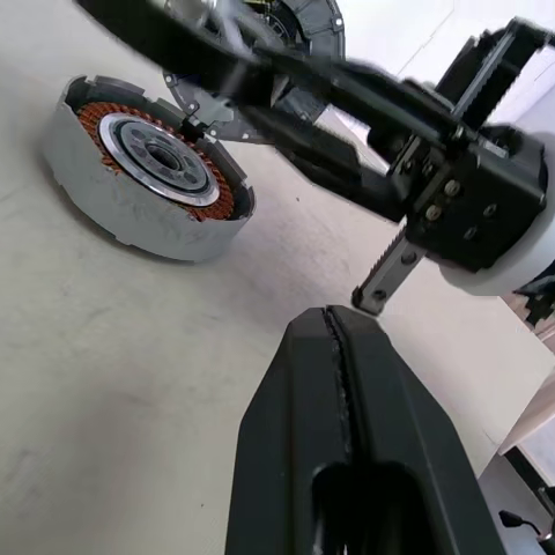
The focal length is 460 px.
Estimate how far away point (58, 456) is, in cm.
10.9
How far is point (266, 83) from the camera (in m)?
0.14
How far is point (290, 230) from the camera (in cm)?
29.0
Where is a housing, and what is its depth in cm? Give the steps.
Pixel: (149, 174)
Edge pixels: (57, 102), (230, 240)
Span in the image = √((230 - 57)² + (240 - 102)²) = 221 px
True span ≈ 8.2 cm
Distance from the camera = focal length × true span / span in the image = 460 × 8.2 / 221 = 17.1 cm
